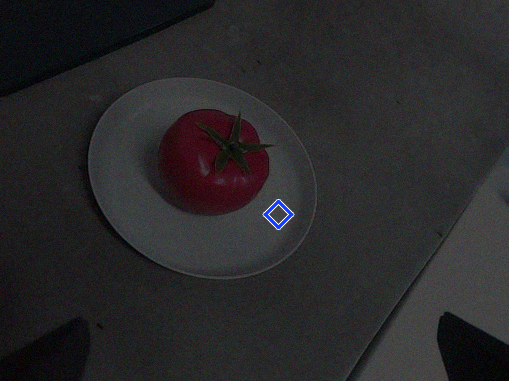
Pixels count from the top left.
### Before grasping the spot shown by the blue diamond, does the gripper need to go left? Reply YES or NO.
NO

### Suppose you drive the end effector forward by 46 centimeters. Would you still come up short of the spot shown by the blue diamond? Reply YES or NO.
NO

